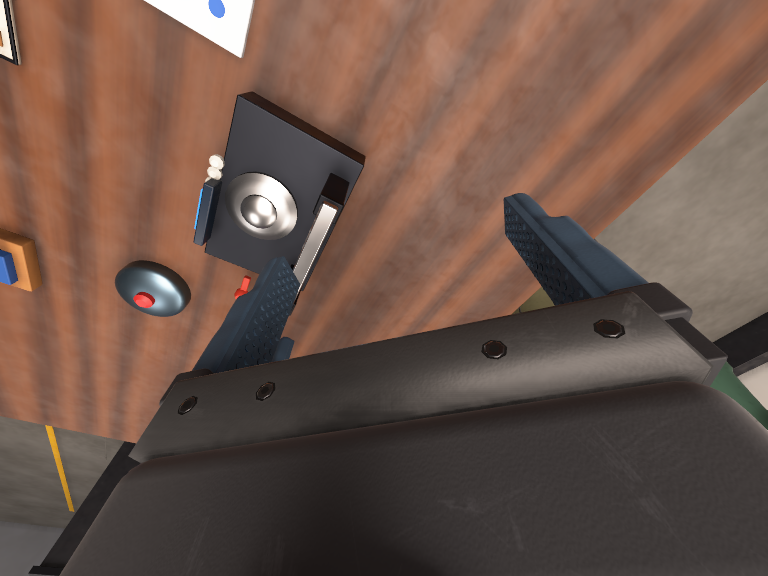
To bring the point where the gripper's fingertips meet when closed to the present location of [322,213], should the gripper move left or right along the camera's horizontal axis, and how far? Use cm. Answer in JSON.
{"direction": "left", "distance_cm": 6.2}

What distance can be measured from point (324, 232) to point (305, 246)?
0.026 meters

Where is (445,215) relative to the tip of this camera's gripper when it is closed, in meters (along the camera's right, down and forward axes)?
(0.088, -0.086, 0.290)

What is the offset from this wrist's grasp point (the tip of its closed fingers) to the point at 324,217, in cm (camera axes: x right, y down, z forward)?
(-6.1, -4.5, 13.0)

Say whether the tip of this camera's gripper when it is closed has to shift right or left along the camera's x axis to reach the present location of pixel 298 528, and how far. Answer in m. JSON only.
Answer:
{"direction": "left", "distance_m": 0.016}

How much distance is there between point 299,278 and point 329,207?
0.091m

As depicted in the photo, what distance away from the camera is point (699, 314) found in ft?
5.636

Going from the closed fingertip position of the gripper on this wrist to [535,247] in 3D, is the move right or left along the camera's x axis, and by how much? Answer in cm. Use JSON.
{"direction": "right", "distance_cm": 5.1}

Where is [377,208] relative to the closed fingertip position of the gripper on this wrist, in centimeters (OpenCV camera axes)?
(-1.4, -9.5, 28.3)

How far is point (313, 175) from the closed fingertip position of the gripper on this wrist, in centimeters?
25.6

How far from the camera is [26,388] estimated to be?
0.704 m

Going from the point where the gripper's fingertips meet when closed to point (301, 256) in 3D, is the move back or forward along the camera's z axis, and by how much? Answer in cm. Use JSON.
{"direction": "forward", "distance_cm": 15.7}

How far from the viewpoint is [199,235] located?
382 millimetres

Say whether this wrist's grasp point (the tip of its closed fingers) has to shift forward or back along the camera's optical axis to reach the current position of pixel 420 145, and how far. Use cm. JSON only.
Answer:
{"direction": "forward", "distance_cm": 23.1}

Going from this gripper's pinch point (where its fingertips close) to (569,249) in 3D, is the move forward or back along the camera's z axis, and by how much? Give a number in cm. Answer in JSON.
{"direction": "back", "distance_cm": 5.7}

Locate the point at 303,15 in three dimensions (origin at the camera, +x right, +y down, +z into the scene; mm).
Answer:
(-84, -283, 307)

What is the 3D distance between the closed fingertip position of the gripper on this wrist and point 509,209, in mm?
57

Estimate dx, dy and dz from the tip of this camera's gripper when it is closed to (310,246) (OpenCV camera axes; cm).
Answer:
(-7.9, -2.0, 14.9)

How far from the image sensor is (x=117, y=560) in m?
0.047
